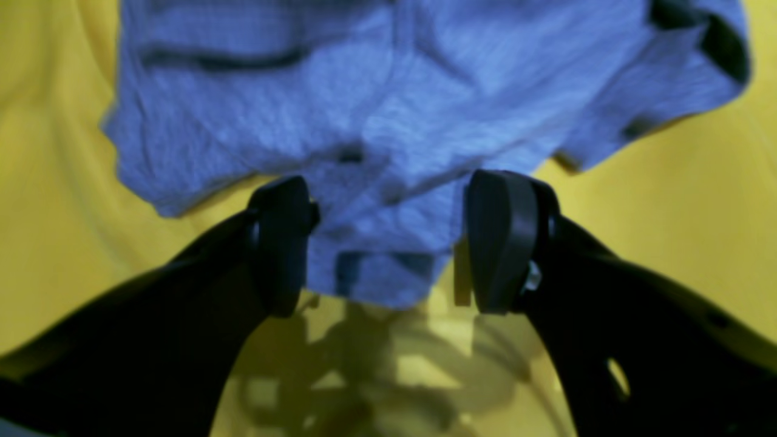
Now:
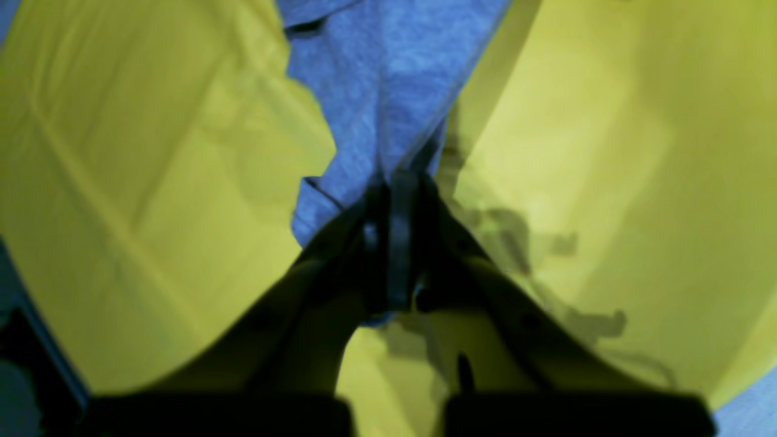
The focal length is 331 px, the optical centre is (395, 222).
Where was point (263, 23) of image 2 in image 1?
[86, 35]
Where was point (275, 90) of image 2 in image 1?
[69, 134]
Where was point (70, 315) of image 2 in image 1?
out of view
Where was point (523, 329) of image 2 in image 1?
on the gripper
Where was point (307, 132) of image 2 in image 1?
[100, 212]
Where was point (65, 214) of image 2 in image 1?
out of view
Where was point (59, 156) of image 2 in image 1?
out of view
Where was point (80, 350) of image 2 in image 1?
out of view
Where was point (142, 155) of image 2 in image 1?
out of view
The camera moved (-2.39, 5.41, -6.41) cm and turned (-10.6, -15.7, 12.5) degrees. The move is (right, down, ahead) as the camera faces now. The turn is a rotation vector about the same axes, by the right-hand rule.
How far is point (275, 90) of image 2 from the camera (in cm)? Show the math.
Match in image 1: (69, 134)
Lens distortion: small
Corrected for the turn = (69, 134) rotated by (10.6, 15.7, -12.5) degrees = (189, 144)
Parallax in x = 189 - 275 = -86 px
Pixels from centre = 189 - 395 = -206 px
Depth = (focal length * move right - pixels from centre * move ahead) / parallax = (331 * (-2.39) - (-206) * (-6.41)) / (-86) = (-791.09 - 1320.46) / (-86) = -2111.55 / (-86) = 24.6 cm
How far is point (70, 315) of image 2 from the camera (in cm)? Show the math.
Match in image 1: out of view, so can't triangulate
Depth by eye ≈ 36.0 cm
